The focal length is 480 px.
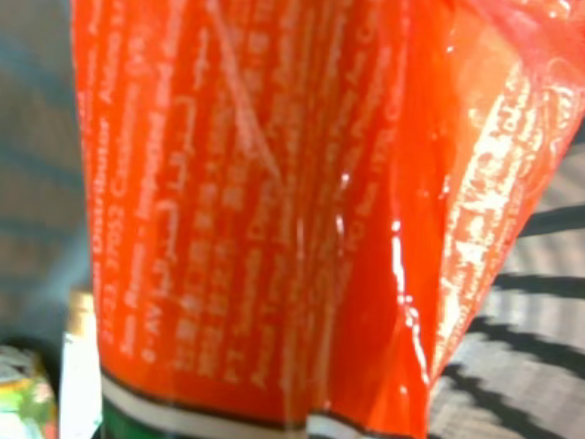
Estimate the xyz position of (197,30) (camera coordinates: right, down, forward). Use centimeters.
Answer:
(-1.2, -2.4, 6.0)

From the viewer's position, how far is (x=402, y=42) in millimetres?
71

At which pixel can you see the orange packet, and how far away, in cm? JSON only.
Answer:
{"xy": [265, 175], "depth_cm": 6.3}

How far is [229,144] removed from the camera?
6.2 centimetres

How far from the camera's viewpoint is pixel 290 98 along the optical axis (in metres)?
0.063

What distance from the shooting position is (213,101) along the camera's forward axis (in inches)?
2.40

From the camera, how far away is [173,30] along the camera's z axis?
0.198ft

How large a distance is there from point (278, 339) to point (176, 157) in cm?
2.8

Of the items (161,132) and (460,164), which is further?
(460,164)

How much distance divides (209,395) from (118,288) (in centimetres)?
1.9

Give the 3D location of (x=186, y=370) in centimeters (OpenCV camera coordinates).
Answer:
(-1.4, 2.0, 6.3)

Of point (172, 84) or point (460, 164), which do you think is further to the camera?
point (460, 164)

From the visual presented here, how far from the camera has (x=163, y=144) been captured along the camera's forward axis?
0.062 metres

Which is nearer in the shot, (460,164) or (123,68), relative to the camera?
(123,68)

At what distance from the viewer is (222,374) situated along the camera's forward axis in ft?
0.209

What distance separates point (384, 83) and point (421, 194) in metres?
0.018

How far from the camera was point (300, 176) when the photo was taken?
2.56 inches
